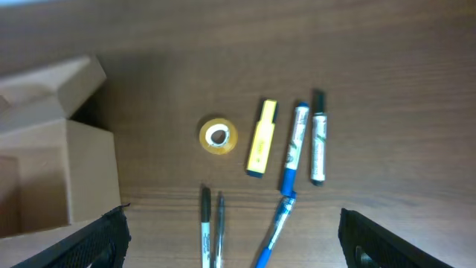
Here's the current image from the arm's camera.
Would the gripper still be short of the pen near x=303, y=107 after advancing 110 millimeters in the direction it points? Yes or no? yes
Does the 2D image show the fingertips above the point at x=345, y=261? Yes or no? yes
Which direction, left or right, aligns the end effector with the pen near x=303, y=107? right
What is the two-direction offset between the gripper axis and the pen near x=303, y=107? 98 millimeters right and 43 millimeters down
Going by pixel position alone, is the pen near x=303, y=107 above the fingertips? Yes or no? yes
